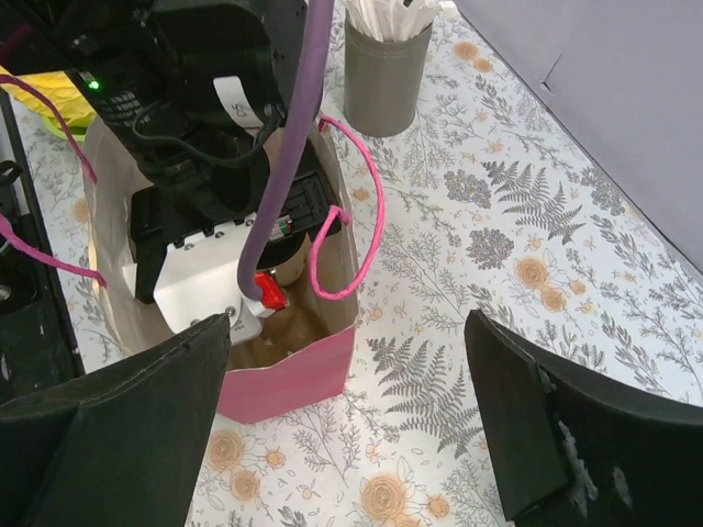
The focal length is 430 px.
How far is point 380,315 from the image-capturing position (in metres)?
0.510

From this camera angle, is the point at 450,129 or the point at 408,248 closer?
the point at 408,248

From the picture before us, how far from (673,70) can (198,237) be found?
1.801ft

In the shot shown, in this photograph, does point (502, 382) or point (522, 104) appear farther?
point (522, 104)

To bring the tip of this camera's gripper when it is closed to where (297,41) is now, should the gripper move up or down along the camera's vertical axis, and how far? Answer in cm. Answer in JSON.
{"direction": "up", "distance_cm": 11.5}

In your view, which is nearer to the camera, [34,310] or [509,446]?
[509,446]

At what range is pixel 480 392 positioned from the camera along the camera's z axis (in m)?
0.135

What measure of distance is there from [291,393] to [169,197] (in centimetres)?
20.1

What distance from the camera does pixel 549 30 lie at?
0.609 m

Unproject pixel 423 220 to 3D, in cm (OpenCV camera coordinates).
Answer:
(9.3, -6.3, 56.3)

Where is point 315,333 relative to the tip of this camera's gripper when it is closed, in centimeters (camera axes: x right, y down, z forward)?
(-3.9, 5.3, 33.0)

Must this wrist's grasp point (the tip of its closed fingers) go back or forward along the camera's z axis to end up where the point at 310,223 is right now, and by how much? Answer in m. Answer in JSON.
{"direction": "forward", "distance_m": 0.125}

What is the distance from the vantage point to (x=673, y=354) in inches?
19.63

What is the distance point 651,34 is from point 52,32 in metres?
0.589

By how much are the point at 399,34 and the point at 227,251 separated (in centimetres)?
35.1

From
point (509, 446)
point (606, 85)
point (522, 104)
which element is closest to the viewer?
point (509, 446)

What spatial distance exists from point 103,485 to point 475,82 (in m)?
0.709

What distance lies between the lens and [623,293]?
52.7 centimetres

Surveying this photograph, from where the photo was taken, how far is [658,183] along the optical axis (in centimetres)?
55.8

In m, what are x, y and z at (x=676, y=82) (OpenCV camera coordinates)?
(0.370, -0.212, 0.487)

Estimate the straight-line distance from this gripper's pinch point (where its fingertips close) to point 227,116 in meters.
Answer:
0.117

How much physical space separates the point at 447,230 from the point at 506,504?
1.535 feet

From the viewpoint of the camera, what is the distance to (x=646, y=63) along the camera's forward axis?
0.508m

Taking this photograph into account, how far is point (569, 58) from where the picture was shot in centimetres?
59.9

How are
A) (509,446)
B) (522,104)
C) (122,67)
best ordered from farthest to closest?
(522,104) > (122,67) > (509,446)

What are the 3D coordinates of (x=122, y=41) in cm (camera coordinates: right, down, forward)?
(-9.4, -9.3, 17.5)

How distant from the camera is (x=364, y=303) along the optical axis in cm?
51.7
